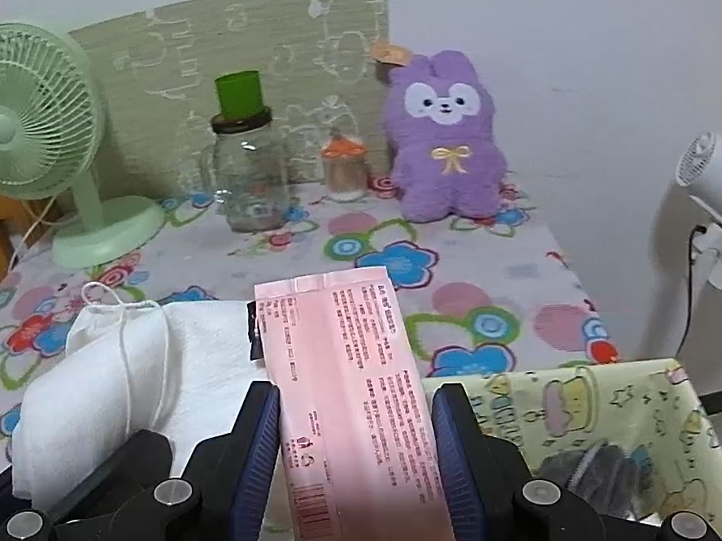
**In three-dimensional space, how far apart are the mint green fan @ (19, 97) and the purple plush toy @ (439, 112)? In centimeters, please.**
approximately 47.1 centimeters

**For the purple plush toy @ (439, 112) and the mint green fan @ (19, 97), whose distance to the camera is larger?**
the purple plush toy

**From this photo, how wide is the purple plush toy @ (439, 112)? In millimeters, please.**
approximately 119 millimeters

